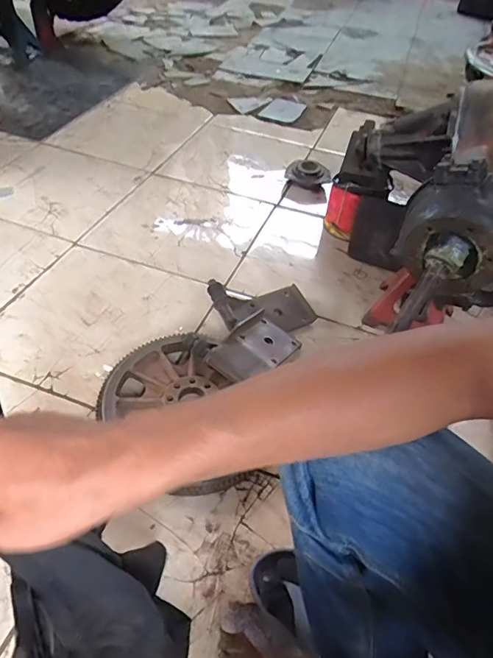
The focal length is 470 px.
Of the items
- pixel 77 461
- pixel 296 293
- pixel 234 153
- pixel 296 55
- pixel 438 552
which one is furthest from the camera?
pixel 296 55

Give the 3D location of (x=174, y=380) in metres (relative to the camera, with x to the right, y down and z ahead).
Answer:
(-0.133, 0.094, 0.868)

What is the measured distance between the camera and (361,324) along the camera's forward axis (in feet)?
3.485

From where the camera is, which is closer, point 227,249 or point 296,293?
point 296,293

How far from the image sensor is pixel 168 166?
1473mm

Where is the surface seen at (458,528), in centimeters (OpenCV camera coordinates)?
(14.7, 13.8, 32.9)

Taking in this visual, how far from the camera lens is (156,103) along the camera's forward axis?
1.669 m

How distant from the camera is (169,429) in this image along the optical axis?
272 millimetres

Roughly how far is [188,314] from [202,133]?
2.756 ft

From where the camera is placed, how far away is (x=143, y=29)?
223.8 centimetres

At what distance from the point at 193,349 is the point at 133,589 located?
0.507m

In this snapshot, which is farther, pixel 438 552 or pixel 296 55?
pixel 296 55

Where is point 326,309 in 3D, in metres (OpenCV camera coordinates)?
(0.191, -0.047, 1.133)

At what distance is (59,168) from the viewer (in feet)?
4.596

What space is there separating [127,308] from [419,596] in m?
0.830

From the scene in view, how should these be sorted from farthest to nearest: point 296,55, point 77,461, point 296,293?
point 296,55
point 296,293
point 77,461

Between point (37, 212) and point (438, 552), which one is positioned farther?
point (37, 212)

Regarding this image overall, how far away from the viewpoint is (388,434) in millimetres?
304

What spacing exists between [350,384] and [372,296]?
87.9 cm

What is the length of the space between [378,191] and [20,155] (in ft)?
3.424

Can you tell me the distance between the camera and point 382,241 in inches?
45.79

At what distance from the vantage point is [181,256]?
1.173m

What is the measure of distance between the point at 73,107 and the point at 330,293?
1.131 meters
